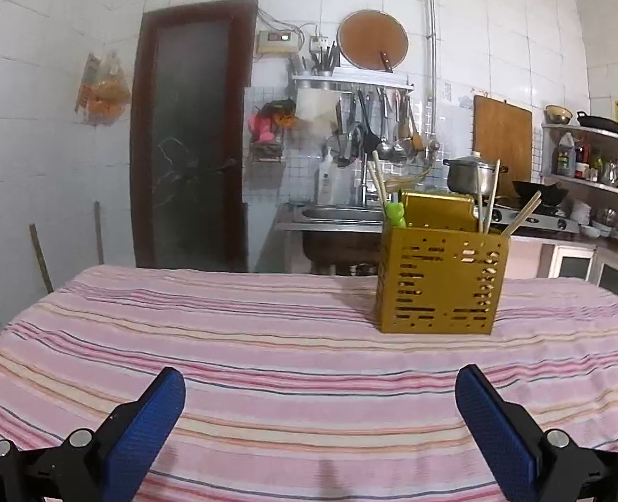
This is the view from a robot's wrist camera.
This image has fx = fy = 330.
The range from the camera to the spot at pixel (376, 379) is 28.4 cm.
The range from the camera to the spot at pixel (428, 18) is 141.8 cm.
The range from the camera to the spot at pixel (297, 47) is 142.3 cm.
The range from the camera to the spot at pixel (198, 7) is 136.4 cm.
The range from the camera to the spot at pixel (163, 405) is 8.7 cm.
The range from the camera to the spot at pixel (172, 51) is 143.3 cm.
